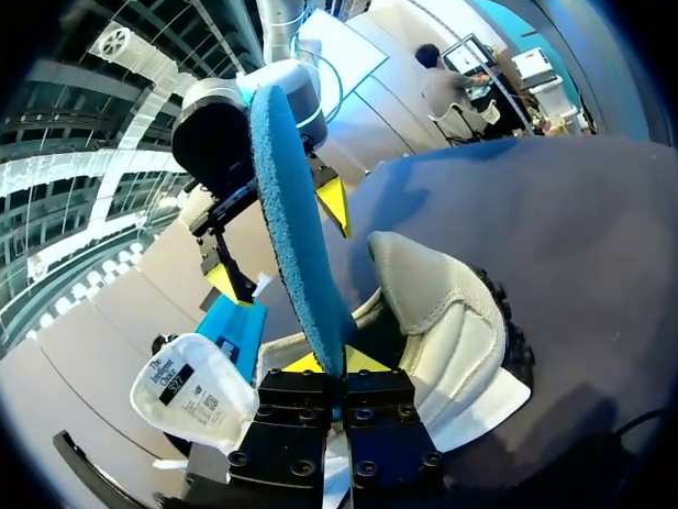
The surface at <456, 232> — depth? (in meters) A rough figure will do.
0.25 metres.
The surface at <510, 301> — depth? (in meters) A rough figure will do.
0.14 metres.
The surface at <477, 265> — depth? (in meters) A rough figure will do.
0.19 metres.
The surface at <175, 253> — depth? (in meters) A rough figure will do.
2.13 metres.
